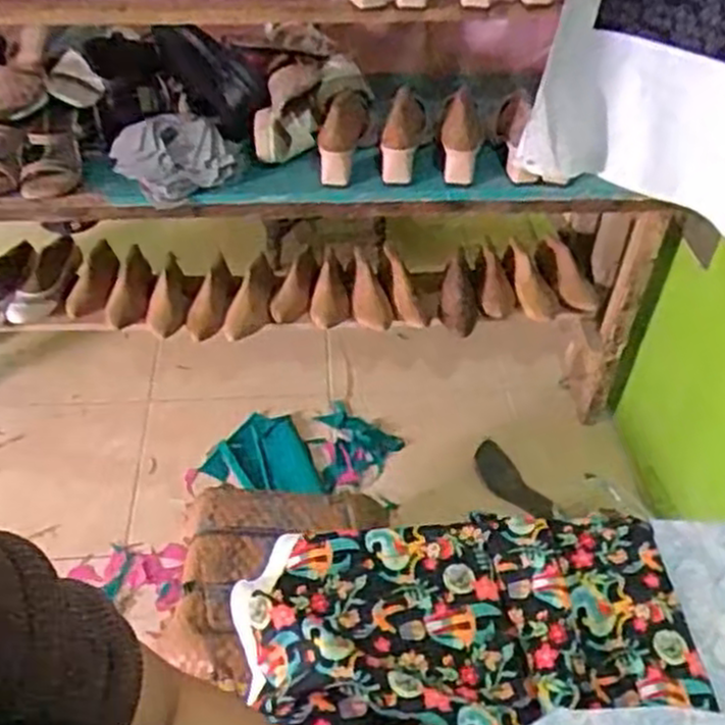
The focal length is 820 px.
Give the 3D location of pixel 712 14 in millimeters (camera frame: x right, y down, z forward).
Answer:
(507, -504, 1189)

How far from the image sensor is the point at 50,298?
5.041 feet

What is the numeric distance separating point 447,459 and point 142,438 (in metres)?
0.621

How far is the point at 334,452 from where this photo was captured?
1.675 metres

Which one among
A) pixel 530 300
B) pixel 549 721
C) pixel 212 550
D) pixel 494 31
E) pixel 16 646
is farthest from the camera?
pixel 530 300

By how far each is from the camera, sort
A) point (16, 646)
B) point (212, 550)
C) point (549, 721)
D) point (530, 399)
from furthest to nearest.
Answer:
point (530, 399) → point (212, 550) → point (549, 721) → point (16, 646)

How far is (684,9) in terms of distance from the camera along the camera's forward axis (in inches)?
46.90

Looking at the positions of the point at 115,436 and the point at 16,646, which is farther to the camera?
the point at 115,436

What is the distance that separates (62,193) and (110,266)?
46.7cm

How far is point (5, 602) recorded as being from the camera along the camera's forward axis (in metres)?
0.297

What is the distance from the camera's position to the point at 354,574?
2.279 ft

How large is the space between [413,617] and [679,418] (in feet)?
3.465

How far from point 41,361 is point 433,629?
4.366 feet

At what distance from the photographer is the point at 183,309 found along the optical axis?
163.1 centimetres

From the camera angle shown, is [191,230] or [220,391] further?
[191,230]

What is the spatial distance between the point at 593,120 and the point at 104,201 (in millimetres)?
781

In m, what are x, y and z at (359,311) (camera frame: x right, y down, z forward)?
(-0.006, -0.101, 1.625)

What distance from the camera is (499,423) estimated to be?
1801 mm

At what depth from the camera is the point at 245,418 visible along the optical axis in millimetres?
1704

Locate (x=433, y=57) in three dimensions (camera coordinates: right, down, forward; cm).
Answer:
(13.4, -57.1, 153.4)

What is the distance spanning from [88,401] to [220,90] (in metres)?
0.711

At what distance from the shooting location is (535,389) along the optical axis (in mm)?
1824

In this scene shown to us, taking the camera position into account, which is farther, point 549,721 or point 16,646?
point 549,721
